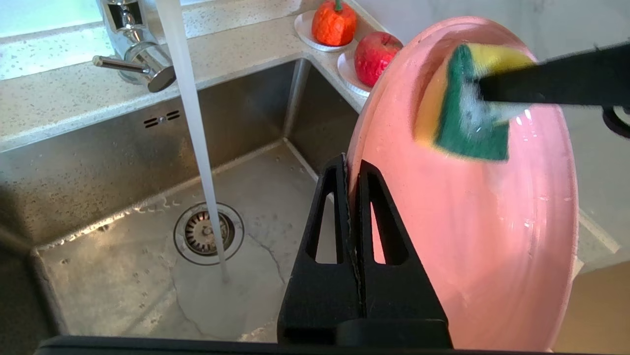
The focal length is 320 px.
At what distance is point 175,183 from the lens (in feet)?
1.896

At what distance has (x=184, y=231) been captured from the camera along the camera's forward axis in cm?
55.6

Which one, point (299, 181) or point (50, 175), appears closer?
point (50, 175)

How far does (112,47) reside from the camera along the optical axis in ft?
1.317

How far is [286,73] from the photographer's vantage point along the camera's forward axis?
0.547 meters

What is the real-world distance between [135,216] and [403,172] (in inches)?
20.55

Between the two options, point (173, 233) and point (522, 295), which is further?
point (173, 233)

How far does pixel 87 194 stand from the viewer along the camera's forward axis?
46.9 cm

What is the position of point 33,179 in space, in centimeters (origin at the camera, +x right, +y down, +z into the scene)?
(-35.8, -0.3, 40.3)

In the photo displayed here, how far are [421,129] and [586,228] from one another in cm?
41.3

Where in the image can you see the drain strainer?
(207, 232)

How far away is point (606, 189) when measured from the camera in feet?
1.322

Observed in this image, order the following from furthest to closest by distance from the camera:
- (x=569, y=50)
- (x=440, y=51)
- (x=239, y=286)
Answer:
(x=239, y=286)
(x=569, y=50)
(x=440, y=51)

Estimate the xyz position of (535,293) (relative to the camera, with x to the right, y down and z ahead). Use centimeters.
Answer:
(13.8, 7.0, 20.1)

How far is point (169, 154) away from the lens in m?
0.514

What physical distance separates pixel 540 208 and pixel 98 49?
52.3 centimetres

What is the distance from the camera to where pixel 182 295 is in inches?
19.84

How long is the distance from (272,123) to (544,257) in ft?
1.621
